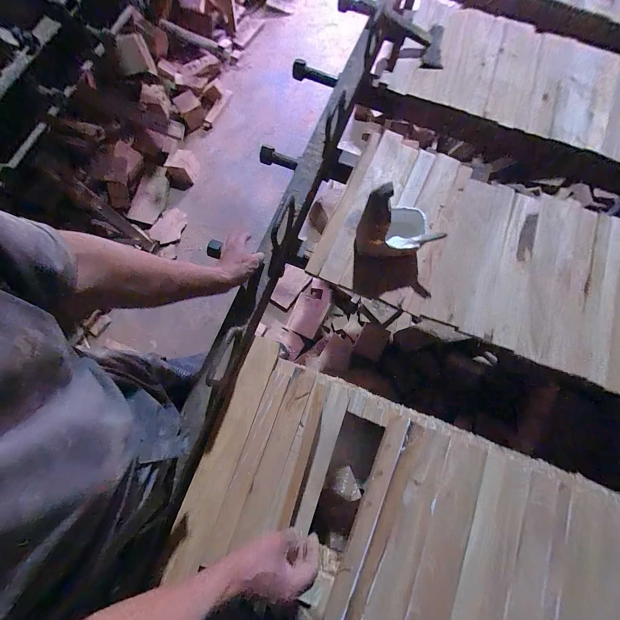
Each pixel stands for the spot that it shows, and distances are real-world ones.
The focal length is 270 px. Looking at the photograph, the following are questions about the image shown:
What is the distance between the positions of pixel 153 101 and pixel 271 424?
6.148 ft

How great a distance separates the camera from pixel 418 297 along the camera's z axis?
67.2cm

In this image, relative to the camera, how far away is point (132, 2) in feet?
3.249

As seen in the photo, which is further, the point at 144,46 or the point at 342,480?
the point at 144,46

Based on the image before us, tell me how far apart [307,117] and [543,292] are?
1718 mm

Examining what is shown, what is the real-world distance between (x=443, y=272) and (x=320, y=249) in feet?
1.047

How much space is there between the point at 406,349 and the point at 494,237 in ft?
1.954

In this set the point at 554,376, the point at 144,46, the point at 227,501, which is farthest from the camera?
the point at 144,46

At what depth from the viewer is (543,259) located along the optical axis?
702 millimetres

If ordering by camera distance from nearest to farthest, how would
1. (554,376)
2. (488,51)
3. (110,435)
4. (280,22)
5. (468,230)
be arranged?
1. (110,435)
2. (468,230)
3. (488,51)
4. (554,376)
5. (280,22)

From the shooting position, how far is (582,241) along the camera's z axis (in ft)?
2.323

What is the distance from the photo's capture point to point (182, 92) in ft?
5.342

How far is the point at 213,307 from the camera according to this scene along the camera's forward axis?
4.442ft

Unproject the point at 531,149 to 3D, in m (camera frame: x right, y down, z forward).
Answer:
(1.005, -0.730, 1.228)

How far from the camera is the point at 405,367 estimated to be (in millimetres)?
1179

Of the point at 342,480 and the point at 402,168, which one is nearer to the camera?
the point at 402,168

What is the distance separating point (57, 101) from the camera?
82.1 cm

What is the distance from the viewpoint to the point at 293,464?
1.883 ft

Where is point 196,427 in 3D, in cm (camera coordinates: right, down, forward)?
(-22.3, 23.2, 53.3)

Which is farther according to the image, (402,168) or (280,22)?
(280,22)

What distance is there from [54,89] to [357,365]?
55.40 inches

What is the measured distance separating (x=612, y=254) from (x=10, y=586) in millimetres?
1170

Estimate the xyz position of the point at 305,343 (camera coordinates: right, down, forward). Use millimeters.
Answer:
(-20, 161, 1313)
